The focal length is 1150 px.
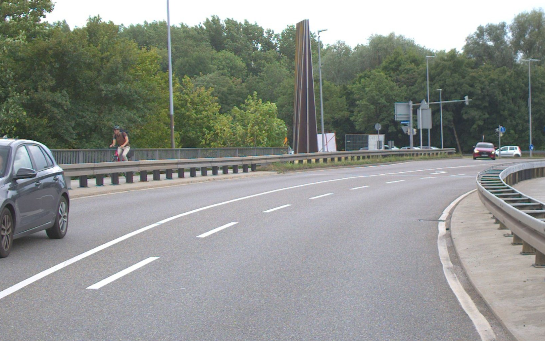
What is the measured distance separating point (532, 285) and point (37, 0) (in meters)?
40.4

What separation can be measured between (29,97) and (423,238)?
29479 mm

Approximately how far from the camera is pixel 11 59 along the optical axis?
1743 inches

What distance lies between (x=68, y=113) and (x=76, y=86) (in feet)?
3.63

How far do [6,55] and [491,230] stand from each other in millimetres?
30821

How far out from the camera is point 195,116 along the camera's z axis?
62.2 m

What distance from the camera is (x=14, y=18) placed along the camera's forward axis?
48.9 metres

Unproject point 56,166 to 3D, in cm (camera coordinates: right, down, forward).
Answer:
(-303, -5, 1610)

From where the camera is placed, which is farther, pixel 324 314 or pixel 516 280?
pixel 516 280

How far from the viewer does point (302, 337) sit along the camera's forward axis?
886 cm

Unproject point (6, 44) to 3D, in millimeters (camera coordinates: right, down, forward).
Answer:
(-10365, -4878, 44845)

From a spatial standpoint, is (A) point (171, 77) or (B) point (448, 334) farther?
(A) point (171, 77)

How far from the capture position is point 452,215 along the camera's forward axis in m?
22.5

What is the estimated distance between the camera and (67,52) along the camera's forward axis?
152 feet

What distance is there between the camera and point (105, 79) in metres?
47.6

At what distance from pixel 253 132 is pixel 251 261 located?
156ft

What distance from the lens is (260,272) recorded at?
12692mm

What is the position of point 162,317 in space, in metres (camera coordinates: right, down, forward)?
(-0.92, 1.23, 9.67)

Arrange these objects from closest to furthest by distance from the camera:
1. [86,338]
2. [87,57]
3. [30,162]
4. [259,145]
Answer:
[86,338] < [30,162] < [87,57] < [259,145]

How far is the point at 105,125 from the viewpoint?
166 feet

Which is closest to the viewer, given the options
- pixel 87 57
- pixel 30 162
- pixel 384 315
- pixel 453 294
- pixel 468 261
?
pixel 384 315

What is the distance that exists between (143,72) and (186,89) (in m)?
4.86

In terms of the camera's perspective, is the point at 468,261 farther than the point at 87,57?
No
